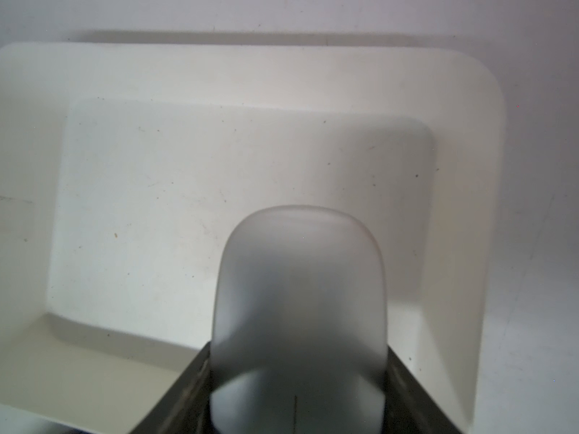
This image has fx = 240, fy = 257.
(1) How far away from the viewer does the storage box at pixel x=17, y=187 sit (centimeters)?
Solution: Maybe 15.9cm.
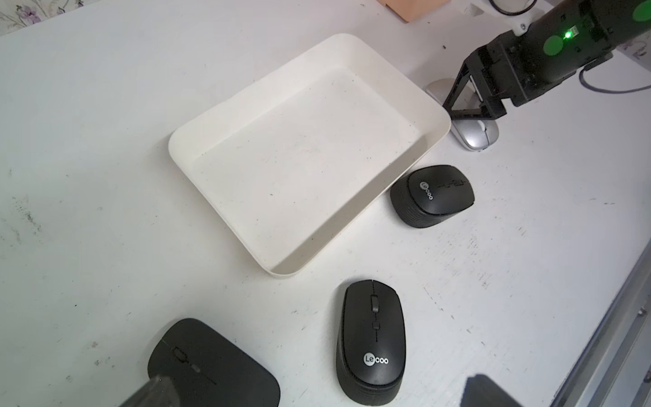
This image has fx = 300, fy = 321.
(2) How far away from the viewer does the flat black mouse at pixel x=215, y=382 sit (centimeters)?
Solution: Maybe 23.6cm.
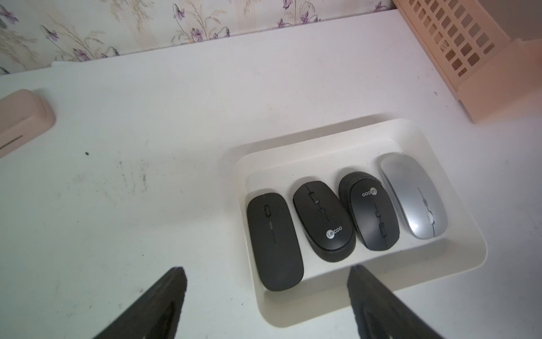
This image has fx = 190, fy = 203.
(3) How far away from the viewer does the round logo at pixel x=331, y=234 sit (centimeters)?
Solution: Maybe 23.8cm.
